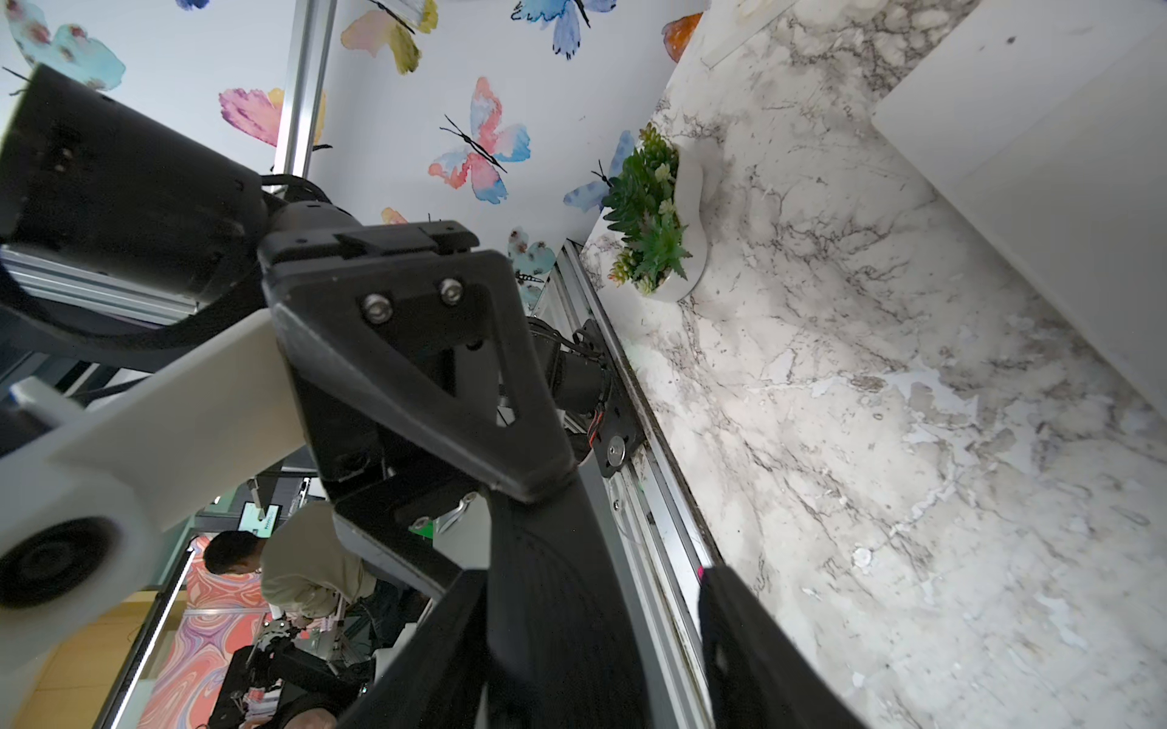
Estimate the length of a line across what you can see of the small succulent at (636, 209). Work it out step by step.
True span ≈ 6.2 cm
Edges: (609, 212), (674, 206)
Span in the image = √((674 − 609)² + (212 − 206)²) = 65 px
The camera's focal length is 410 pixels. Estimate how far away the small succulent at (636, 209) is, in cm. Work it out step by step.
Distance = focal length × true span ÷ span in the image = 410 × 6.2 ÷ 65 = 39.1 cm
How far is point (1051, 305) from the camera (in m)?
0.186
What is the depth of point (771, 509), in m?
0.280
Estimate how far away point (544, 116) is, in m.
0.587
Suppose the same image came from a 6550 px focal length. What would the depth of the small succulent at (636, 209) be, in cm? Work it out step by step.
Distance = focal length × true span ÷ span in the image = 6550 × 6.2 ÷ 65 = 624.8 cm
